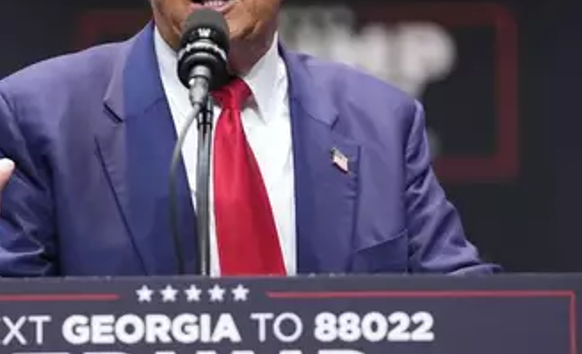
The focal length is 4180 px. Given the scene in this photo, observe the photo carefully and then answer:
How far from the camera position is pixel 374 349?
3812mm

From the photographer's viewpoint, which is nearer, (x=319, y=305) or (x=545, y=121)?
(x=319, y=305)

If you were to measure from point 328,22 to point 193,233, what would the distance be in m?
3.50

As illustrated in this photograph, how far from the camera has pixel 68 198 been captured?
5.01 m

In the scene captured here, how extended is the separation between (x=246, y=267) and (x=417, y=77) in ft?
11.2

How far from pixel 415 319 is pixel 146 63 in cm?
152

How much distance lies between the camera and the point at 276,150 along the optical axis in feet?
17.1

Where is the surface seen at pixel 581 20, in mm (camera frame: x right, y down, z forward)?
(582, -314, 8399)

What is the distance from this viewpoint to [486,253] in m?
8.26

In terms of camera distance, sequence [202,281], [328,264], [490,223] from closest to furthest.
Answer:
1. [202,281]
2. [328,264]
3. [490,223]

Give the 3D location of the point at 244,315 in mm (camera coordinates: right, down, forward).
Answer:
(-42, 126, 3807)

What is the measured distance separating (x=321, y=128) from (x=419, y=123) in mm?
246

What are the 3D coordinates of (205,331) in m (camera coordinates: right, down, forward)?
(-0.08, 0.14, 3.80)

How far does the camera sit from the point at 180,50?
4568 millimetres

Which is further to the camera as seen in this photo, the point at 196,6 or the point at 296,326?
the point at 196,6

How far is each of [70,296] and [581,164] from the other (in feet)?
15.0

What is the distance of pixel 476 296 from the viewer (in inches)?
151

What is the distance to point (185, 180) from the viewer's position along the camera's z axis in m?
4.91

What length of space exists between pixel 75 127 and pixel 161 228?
0.85 feet

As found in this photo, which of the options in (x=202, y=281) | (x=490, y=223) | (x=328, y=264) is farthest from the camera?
(x=490, y=223)

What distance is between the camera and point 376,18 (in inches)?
329

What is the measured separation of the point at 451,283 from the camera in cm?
384
